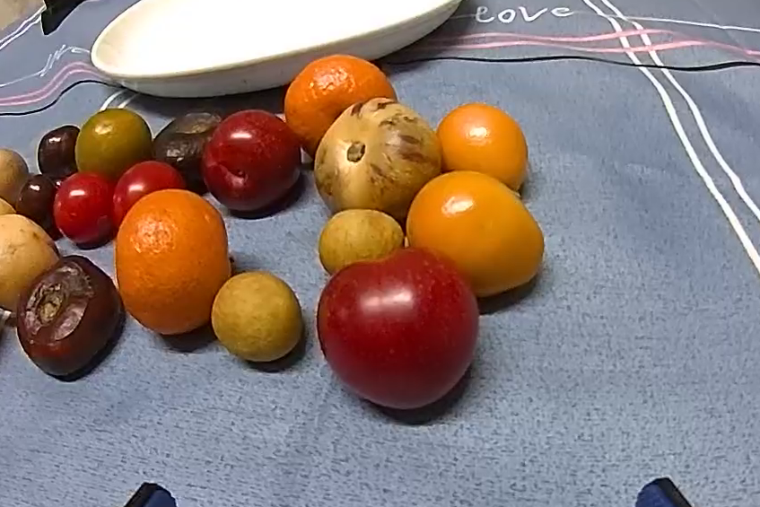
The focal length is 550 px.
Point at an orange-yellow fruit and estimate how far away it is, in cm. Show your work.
Location: (474, 231)
Edges: (421, 189), (536, 273)
Apparent size = √((536 − 421)² + (273 − 189)²) = 142 px
True size ≈ 4.2 cm
Depth = focal length × true size / apparent size = 550 × 4.2 / 142 = 16.3 cm
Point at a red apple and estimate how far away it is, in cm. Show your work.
Location: (397, 327)
Edges: (329, 366), (473, 294)
Apparent size = √((473 − 329)² + (366 − 294)²) = 161 px
True size ≈ 4.0 cm
Depth = focal length × true size / apparent size = 550 × 4.0 / 161 = 13.7 cm
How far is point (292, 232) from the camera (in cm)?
19.8
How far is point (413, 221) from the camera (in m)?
0.161
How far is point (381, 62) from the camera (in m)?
0.278
